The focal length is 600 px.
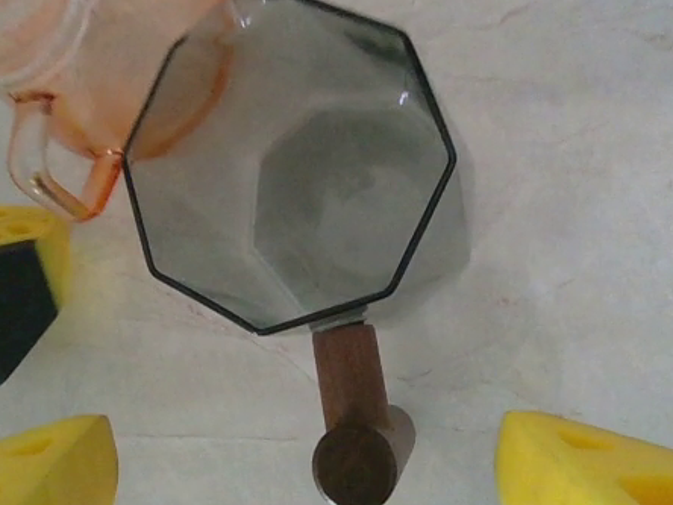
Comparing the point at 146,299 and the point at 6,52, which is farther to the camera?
the point at 146,299

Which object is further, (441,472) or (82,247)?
(82,247)

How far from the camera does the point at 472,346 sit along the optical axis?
0.220m

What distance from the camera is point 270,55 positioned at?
0.152 meters

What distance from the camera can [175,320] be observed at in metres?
0.248

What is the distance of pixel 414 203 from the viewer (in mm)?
228

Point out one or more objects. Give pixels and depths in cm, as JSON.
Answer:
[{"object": "grey cup", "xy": [293, 158], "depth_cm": 24.1}]

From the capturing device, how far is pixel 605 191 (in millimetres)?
213

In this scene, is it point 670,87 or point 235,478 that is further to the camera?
point 235,478

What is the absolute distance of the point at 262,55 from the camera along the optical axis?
0.498 feet

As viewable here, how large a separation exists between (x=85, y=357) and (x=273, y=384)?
8.8cm

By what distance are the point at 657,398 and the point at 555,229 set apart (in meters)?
0.063

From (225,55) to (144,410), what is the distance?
0.526ft

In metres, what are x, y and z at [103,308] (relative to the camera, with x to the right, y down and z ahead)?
(-0.102, 0.025, 0.256)

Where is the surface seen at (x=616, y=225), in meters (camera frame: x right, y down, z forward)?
(0.096, -0.010, 0.212)

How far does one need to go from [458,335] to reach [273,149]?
103 mm

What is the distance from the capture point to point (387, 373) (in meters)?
0.226

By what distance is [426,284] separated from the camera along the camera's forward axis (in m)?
0.225
